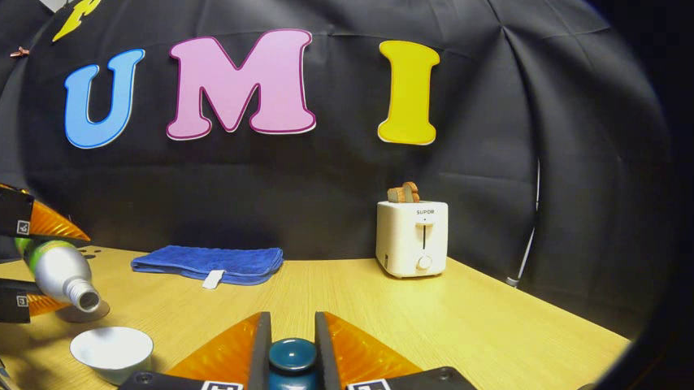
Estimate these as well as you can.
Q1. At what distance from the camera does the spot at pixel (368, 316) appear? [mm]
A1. About 349 mm from the camera.

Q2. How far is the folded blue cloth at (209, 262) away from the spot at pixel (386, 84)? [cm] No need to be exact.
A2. roughly 67 cm

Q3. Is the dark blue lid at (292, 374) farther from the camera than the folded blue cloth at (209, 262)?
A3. no

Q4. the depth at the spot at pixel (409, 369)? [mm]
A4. Its depth is about 75 mm.

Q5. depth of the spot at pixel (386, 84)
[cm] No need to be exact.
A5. Its depth is about 61 cm.

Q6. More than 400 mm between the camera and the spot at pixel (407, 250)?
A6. yes

